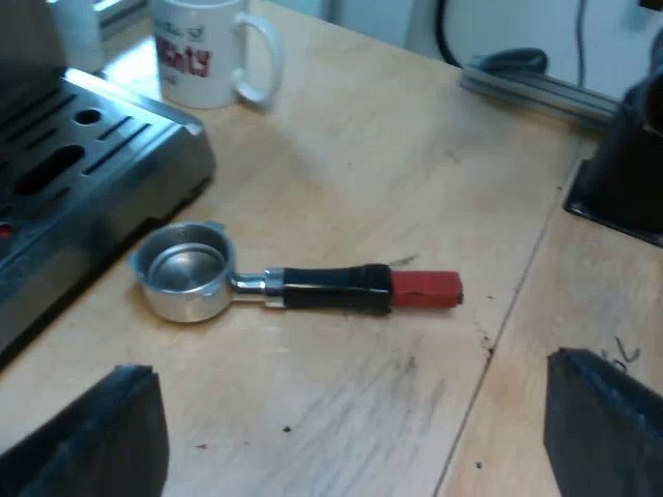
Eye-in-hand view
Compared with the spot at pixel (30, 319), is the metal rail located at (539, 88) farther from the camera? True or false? True
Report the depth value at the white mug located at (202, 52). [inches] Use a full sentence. From the lens, the white mug located at (202, 52) is about 20.6 in away.
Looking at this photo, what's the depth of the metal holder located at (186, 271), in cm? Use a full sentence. In this image, the depth of the metal holder located at (186, 271) is roughly 40.5 cm.
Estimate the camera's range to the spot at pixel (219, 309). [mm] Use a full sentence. Along the camera's viewing axis, the spot at pixel (219, 309) is 397 mm out.
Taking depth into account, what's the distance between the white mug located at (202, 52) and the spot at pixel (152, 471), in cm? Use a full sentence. The 3D distance between the white mug located at (202, 52) and the spot at pixel (152, 471) comes to 46.9 cm.
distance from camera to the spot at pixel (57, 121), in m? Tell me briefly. The spot at pixel (57, 121) sits 0.434 m from the camera.
